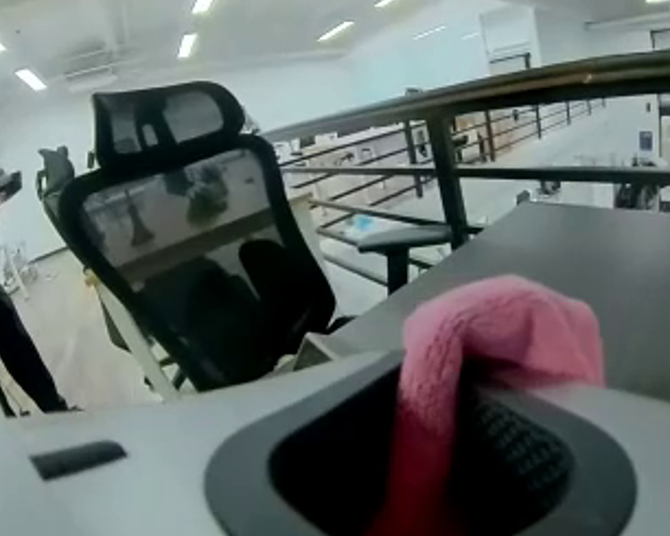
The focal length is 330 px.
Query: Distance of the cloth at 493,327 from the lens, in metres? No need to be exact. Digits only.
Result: 0.09
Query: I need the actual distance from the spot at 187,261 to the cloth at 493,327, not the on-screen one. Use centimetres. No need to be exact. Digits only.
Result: 67
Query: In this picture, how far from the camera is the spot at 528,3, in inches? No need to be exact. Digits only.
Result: 113
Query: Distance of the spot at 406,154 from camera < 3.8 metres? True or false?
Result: True
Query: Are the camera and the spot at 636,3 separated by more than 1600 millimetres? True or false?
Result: True
